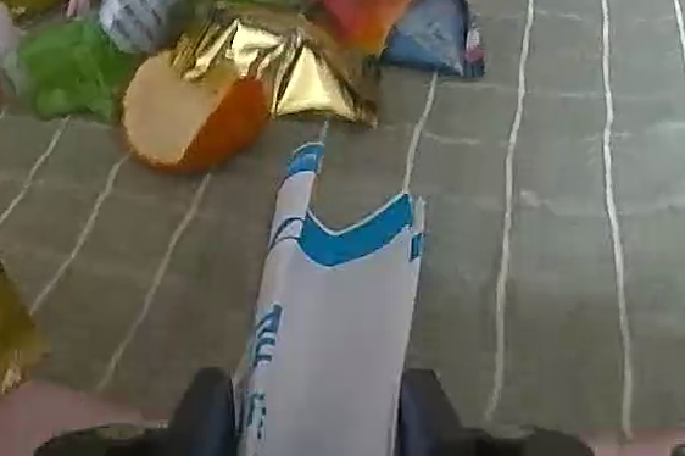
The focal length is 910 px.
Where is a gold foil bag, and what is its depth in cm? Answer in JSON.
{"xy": [307, 73], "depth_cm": 28.8}
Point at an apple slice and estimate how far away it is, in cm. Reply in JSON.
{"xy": [178, 123], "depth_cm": 27.2}
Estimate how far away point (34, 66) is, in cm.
29.7
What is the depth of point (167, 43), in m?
0.308
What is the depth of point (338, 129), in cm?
28.6
